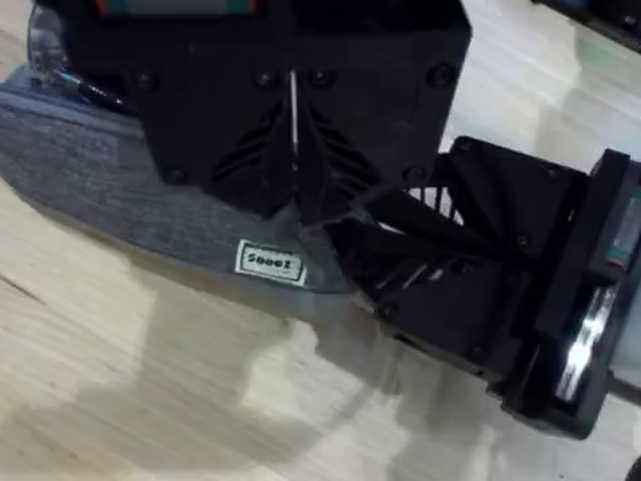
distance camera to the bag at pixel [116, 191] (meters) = 0.23
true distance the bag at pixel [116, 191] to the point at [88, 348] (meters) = 0.10
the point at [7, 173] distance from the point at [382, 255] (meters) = 0.18
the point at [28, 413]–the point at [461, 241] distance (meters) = 0.24
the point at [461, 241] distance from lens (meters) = 0.20
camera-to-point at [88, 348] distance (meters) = 0.27
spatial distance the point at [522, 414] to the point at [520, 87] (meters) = 0.27
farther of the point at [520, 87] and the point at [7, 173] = point at [520, 87]
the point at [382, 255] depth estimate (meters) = 0.20
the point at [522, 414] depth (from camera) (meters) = 0.17
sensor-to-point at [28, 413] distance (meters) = 0.25
